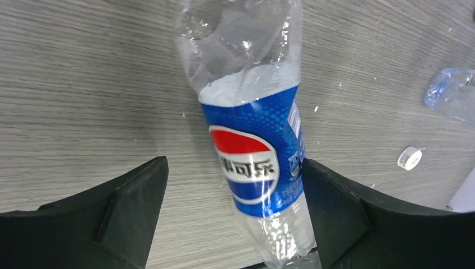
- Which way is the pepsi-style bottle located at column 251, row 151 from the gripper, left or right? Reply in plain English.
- Easy: right.
